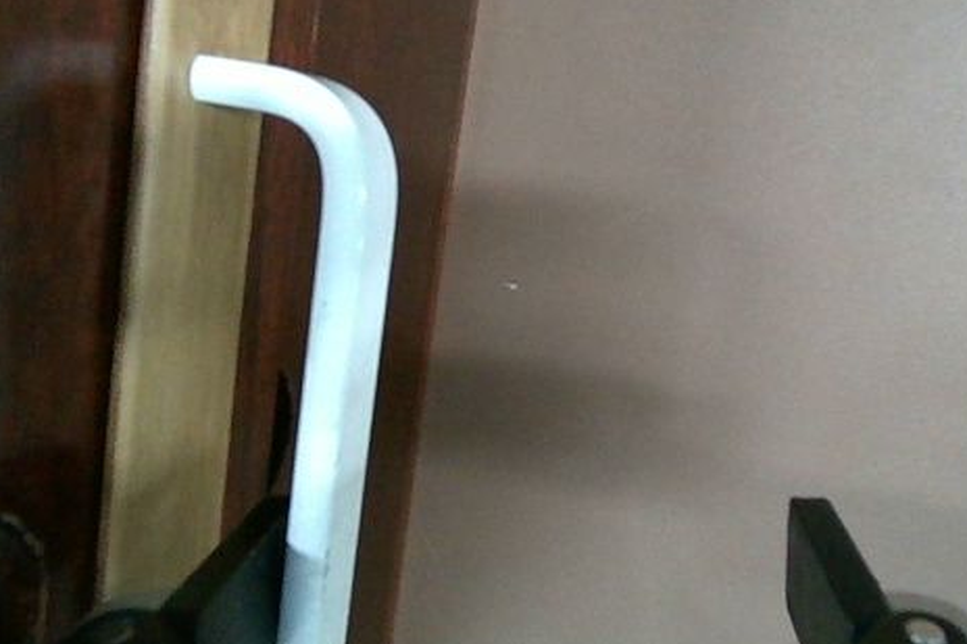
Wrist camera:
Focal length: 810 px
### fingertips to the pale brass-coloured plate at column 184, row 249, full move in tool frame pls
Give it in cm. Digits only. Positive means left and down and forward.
5.9, -6.2, -2.5

